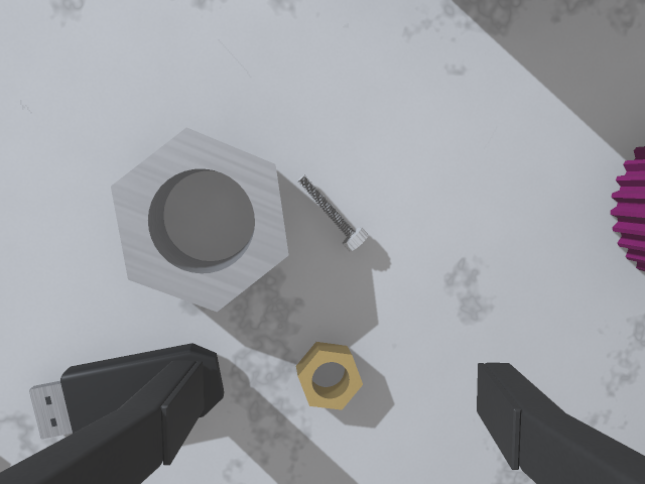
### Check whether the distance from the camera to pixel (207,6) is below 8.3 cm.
no

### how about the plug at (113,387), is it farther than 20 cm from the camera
no

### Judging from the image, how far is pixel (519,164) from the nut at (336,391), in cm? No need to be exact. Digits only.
8

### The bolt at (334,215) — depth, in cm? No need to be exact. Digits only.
14

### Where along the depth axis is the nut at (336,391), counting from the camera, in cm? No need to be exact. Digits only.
15

